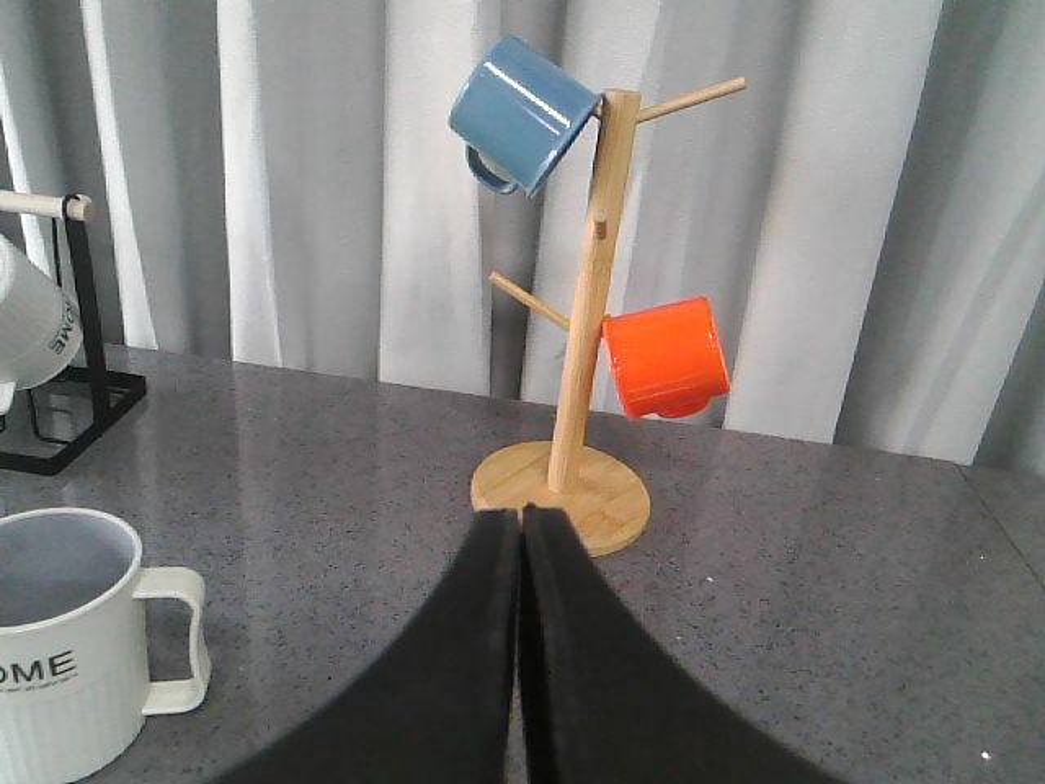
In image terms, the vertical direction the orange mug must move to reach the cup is up.
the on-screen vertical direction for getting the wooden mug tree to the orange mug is up
